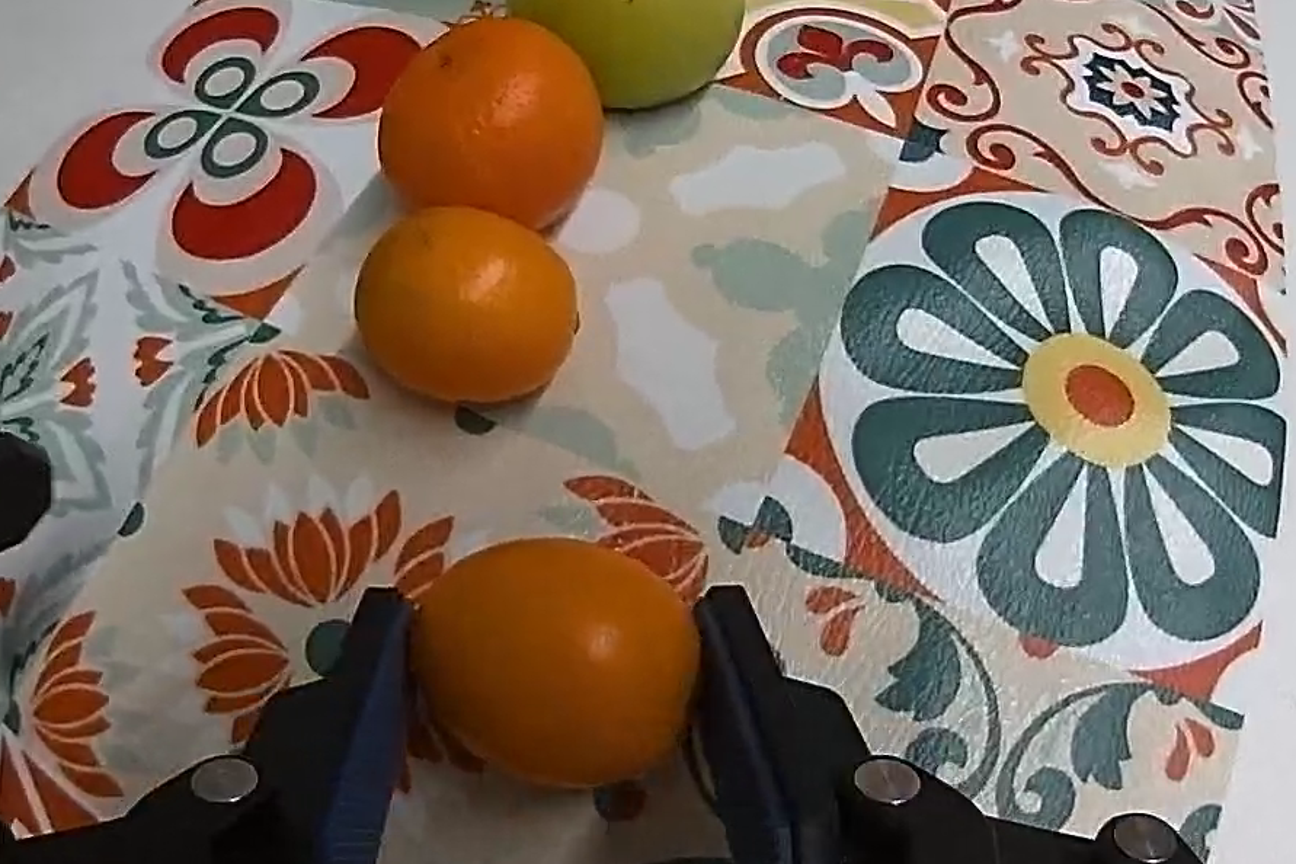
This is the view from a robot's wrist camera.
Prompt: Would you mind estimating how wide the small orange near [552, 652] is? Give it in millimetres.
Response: 37 mm

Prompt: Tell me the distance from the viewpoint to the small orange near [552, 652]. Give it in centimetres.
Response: 10.2 cm

